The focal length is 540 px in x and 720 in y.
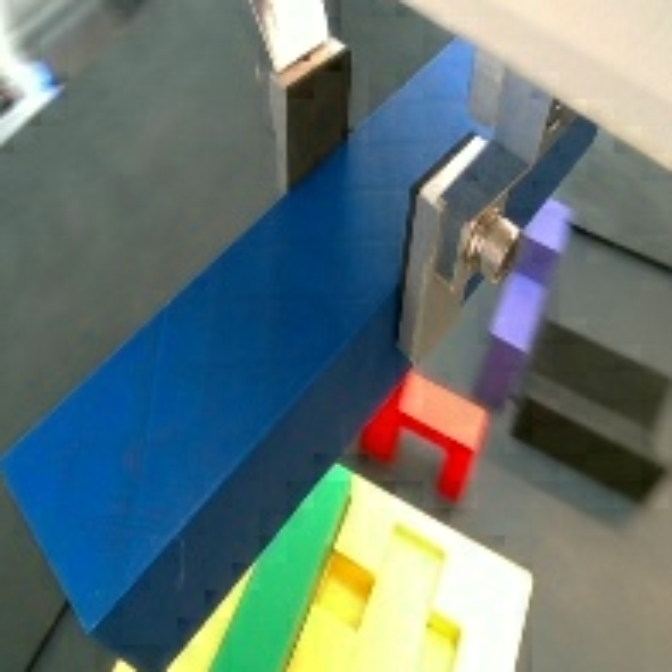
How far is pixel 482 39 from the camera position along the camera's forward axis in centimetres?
6.3

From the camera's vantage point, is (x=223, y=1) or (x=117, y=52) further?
(x=223, y=1)

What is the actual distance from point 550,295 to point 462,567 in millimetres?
282

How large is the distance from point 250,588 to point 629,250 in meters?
0.494

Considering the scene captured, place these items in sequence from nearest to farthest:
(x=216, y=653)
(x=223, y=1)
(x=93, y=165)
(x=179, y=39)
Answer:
(x=216, y=653) → (x=93, y=165) → (x=179, y=39) → (x=223, y=1)

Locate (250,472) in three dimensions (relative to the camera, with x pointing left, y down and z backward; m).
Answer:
(0.017, 0.021, -0.107)

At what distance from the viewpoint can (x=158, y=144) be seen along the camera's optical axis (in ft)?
1.603

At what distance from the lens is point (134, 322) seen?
1.487 feet

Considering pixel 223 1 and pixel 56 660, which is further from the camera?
pixel 223 1

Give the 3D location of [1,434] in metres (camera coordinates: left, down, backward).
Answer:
(0.239, 0.053, -0.374)

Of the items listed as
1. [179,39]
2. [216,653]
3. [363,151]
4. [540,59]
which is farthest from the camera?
[179,39]

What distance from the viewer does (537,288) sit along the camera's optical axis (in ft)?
1.547

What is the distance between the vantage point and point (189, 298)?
0.123m

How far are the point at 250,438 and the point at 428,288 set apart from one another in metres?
0.045

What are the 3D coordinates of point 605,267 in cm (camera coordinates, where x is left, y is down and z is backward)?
(-29.1, -5.5, -58.0)

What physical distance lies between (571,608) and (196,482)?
0.394 meters

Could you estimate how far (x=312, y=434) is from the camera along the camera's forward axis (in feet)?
0.397

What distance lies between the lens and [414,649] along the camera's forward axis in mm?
343

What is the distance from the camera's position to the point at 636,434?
0.476 m

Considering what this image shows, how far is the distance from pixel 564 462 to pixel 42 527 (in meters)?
0.449

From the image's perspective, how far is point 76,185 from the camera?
0.433 metres

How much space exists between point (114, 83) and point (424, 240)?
438 mm

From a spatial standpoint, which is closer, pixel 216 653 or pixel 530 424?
pixel 216 653
